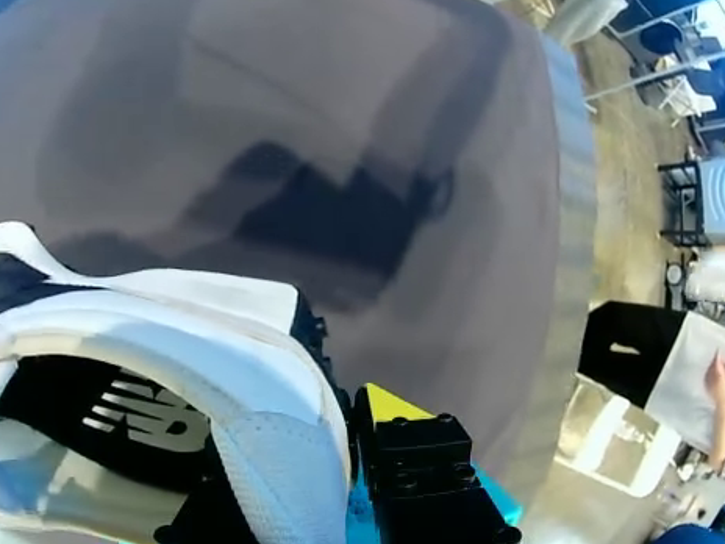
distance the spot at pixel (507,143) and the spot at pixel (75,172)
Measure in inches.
20 in
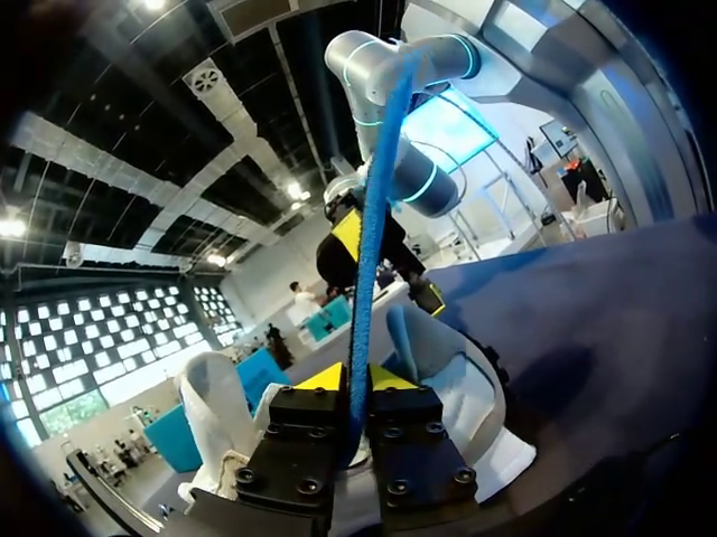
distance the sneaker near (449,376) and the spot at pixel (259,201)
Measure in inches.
280 in
